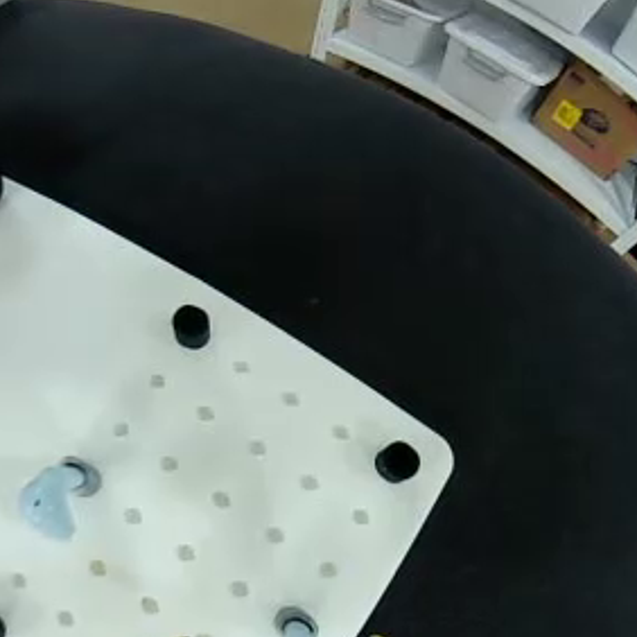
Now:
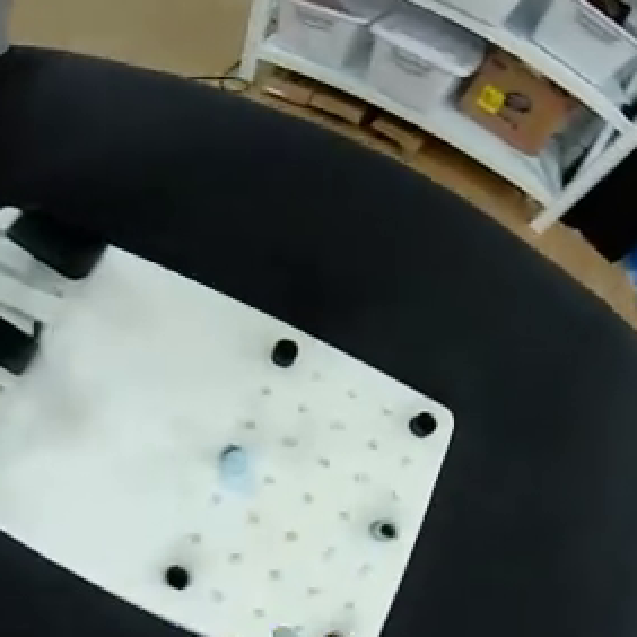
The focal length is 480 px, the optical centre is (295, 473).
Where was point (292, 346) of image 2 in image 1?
[201, 317]
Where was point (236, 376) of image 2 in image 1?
[119, 355]
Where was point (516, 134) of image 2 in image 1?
[592, 155]
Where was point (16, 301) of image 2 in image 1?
out of view
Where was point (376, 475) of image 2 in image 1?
[305, 532]
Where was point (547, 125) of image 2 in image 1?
[625, 148]
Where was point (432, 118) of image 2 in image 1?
[505, 129]
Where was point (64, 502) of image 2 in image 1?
out of view
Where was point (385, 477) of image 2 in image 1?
[320, 538]
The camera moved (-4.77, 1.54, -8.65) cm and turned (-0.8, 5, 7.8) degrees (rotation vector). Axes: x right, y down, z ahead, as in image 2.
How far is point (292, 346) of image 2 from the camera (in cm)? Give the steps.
Match in image 1: (201, 317)
Lens distortion: too large to triangulate
Depth by eye ≈ 22.5 cm
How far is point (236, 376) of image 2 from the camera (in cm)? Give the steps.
Match in image 1: (119, 355)
Lens distortion: too large to triangulate
Depth by eye ≈ 22.9 cm
